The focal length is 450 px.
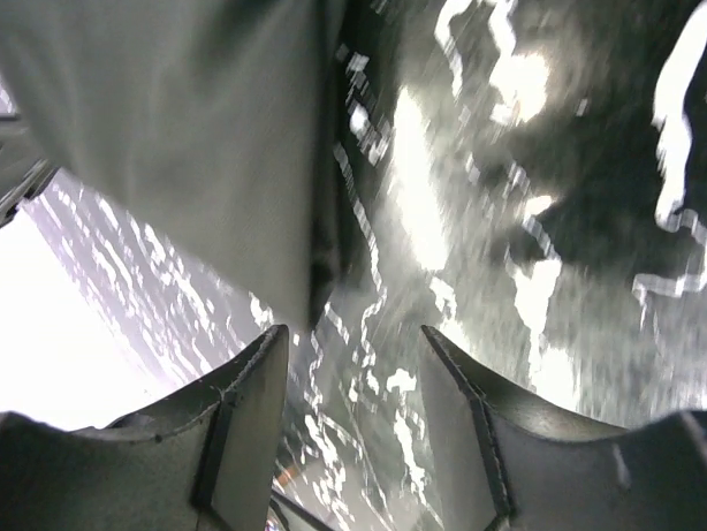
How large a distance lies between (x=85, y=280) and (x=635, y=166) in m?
0.67

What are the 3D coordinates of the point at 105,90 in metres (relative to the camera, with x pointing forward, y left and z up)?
(0.200, 0.110, 0.077)

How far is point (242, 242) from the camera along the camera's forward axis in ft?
0.62

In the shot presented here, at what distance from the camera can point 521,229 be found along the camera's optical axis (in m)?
0.14

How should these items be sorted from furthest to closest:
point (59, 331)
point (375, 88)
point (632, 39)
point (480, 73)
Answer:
point (59, 331)
point (375, 88)
point (480, 73)
point (632, 39)

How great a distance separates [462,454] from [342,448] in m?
0.27

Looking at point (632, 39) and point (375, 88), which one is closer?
point (632, 39)

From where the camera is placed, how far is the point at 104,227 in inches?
16.71

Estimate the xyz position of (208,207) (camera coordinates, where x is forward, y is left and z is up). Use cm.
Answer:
(19.1, 6.1, 2.4)

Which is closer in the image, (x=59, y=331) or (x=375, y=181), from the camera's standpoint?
(x=375, y=181)

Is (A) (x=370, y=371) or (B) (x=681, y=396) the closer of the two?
(B) (x=681, y=396)

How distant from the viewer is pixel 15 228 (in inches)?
25.87

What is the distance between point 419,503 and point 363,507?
0.314 feet

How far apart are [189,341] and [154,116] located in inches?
11.83

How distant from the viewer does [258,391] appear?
10.1cm

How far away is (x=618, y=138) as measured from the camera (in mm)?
108

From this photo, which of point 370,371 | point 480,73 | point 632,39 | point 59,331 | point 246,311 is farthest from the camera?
point 59,331

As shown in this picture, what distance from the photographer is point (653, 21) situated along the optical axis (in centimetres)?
9.3

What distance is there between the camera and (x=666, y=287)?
119 mm

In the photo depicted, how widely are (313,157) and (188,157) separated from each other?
60 mm

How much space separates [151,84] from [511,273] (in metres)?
0.15

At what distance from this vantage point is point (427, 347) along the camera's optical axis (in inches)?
5.03

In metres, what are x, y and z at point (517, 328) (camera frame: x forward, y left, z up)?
(0.161, -0.059, -0.023)
